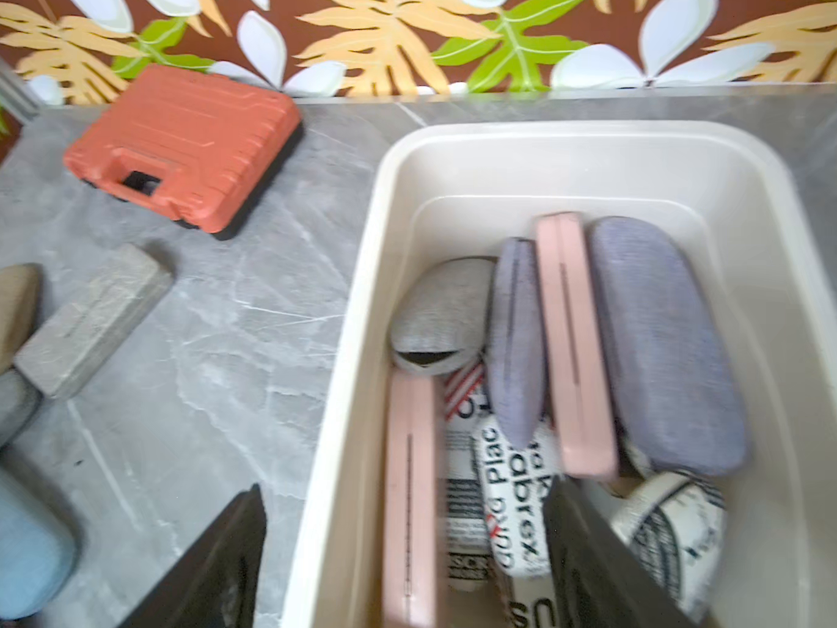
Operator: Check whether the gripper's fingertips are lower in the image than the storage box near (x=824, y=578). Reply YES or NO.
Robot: NO
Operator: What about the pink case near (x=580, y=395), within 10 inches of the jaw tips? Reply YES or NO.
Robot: YES
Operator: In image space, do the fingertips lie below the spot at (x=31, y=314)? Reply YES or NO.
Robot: YES
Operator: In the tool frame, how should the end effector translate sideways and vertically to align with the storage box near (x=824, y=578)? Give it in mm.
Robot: right by 172, down by 86
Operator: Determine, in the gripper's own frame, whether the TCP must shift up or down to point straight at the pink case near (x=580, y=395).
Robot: down
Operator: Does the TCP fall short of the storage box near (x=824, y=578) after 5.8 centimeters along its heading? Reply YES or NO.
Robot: NO
